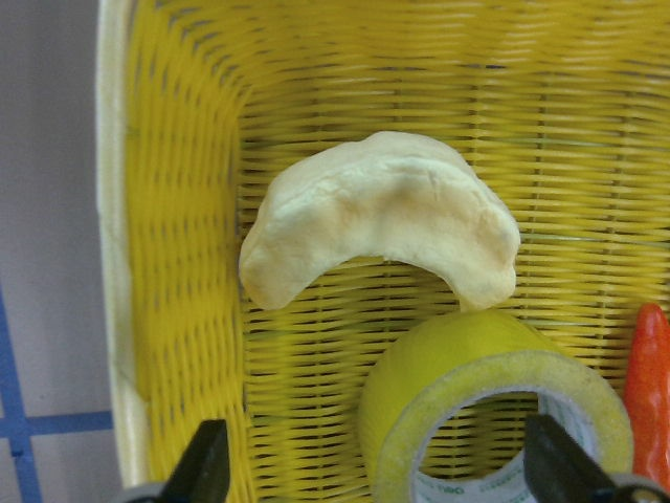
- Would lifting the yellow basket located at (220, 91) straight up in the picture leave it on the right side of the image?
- No.
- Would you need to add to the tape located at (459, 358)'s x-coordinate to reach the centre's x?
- No.
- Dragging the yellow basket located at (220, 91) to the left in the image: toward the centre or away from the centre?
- Away from the centre.
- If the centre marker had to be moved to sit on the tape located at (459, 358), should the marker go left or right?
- Right.
